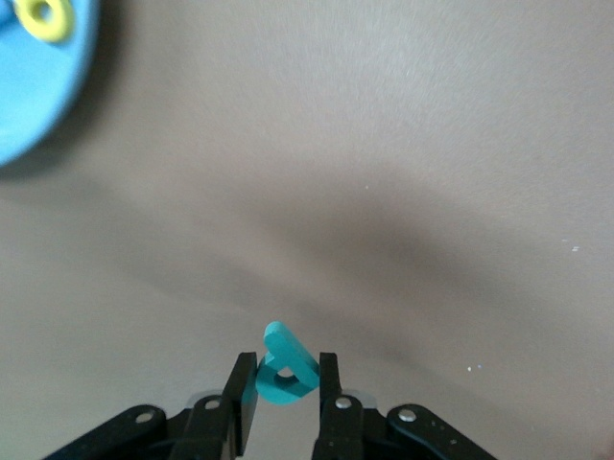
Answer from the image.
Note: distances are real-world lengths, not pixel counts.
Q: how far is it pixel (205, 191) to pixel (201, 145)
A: roughly 0.024 m
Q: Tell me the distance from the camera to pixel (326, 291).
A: roughly 0.204 m
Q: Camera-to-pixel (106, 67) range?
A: roughly 0.188 m
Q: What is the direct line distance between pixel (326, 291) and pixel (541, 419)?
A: roughly 0.139 m
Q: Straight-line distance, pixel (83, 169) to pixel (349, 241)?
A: roughly 0.152 m
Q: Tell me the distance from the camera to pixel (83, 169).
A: roughly 0.206 m
